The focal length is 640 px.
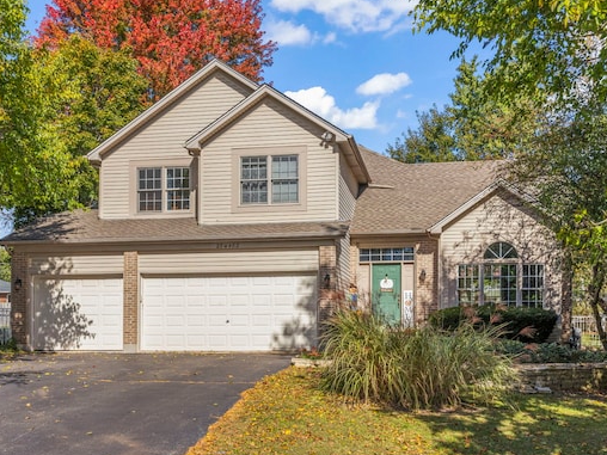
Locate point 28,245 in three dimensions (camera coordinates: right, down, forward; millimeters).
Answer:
(-7782, 507, 17736)

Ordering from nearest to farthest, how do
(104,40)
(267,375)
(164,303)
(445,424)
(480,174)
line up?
(445,424), (267,375), (164,303), (480,174), (104,40)

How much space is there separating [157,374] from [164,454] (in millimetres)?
5859

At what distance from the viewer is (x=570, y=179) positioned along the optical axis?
44.0ft

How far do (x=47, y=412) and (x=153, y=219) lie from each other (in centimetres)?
1000

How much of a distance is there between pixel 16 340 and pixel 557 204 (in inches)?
575

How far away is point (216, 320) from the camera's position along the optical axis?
17156mm

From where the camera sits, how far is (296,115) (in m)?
17.5

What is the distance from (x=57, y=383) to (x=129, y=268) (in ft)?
19.7

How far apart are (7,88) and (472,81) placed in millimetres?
10869

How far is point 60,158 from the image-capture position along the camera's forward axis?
49.1ft

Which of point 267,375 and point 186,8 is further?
point 186,8

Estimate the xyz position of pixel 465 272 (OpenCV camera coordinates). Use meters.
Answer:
(4.58, 1.28, 18.17)

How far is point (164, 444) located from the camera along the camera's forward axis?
750 cm

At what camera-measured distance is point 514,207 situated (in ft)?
58.8

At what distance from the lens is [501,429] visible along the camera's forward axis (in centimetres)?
891

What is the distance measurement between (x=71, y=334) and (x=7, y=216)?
27.8ft

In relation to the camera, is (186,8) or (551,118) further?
(186,8)

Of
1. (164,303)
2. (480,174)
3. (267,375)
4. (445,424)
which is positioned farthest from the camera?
(480,174)

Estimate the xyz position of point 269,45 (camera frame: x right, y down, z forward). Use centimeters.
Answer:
(-178, -949, 3306)

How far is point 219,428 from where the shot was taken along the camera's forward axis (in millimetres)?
8168

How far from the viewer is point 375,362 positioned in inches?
389

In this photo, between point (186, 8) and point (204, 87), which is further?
point (186, 8)
